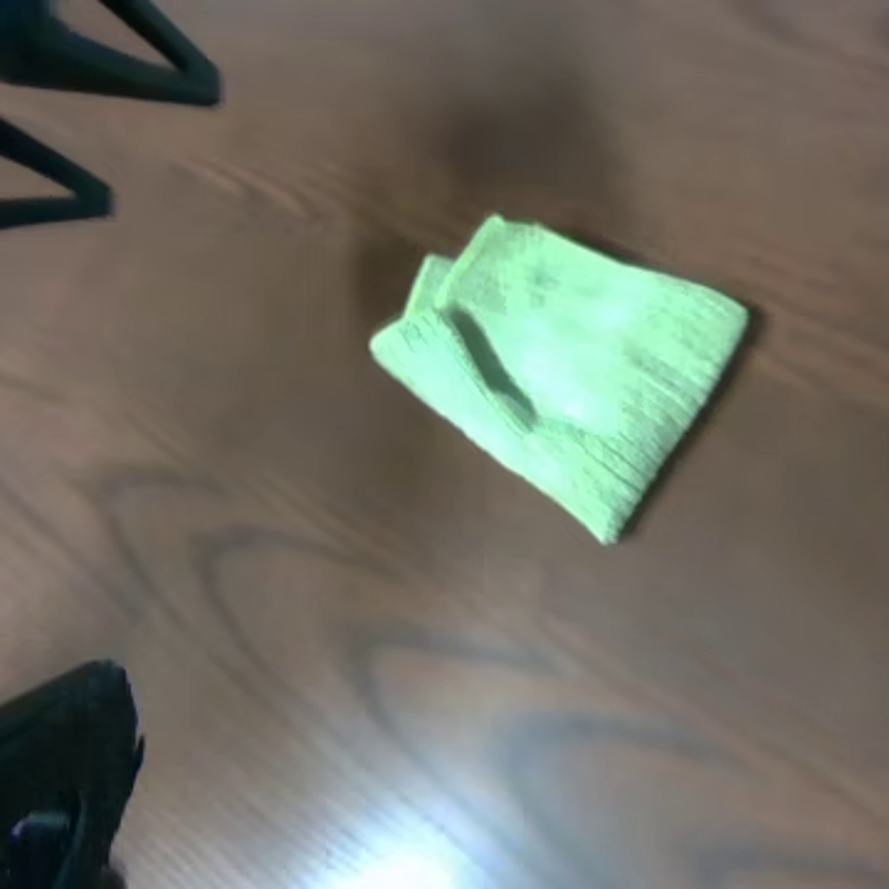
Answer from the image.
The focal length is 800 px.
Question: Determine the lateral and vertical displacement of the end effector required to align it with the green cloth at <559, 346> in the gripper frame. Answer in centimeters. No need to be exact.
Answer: 2 to the right / 5 down

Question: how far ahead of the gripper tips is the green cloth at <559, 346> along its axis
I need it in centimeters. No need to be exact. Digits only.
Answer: 31

